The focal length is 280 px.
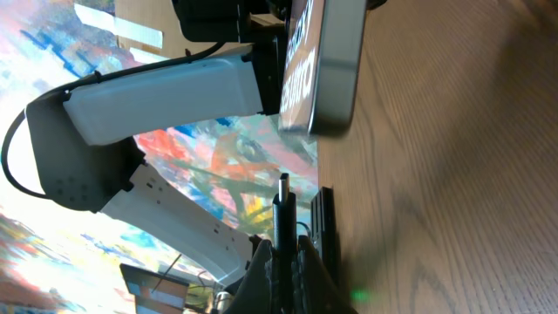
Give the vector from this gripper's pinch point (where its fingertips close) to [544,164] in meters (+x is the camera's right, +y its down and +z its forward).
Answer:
(0.201, -0.028, 0.116)

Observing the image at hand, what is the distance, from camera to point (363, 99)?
0.57 metres

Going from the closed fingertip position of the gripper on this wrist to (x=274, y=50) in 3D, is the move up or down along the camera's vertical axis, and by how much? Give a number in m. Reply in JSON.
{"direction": "up", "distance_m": 0.129}

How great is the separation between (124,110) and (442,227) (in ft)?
1.09

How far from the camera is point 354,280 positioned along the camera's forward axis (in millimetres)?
407

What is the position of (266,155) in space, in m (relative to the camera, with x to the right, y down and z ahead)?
(-0.038, 0.001, 1.059)

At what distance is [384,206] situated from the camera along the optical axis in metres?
0.39

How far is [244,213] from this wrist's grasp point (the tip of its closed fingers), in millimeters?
1261

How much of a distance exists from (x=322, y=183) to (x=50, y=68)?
0.91 meters

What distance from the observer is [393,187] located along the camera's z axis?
15.14 inches

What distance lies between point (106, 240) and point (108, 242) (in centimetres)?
3.1

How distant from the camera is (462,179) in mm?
278

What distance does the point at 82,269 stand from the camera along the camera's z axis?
198.4 centimetres

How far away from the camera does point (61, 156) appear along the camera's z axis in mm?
273

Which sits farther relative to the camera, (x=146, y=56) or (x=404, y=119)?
(x=146, y=56)

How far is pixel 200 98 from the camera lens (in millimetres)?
265

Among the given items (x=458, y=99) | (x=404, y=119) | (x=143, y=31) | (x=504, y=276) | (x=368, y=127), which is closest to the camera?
(x=504, y=276)

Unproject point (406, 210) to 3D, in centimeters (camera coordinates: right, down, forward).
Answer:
(15.9, 6.7, 34.3)

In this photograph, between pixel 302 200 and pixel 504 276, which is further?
pixel 302 200

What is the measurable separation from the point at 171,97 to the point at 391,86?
35.9 cm

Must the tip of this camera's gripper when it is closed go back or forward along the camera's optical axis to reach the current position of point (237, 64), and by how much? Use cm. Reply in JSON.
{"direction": "forward", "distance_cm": 15.8}

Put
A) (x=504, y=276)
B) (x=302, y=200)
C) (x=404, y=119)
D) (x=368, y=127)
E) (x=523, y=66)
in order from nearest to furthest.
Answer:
(x=504, y=276)
(x=523, y=66)
(x=404, y=119)
(x=368, y=127)
(x=302, y=200)

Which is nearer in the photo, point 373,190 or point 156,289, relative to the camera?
point 373,190

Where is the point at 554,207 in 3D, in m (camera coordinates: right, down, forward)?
(0.195, 0.036, 0.196)

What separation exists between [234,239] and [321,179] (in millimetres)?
320

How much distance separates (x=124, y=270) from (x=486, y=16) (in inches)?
75.38

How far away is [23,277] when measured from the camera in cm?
220.3
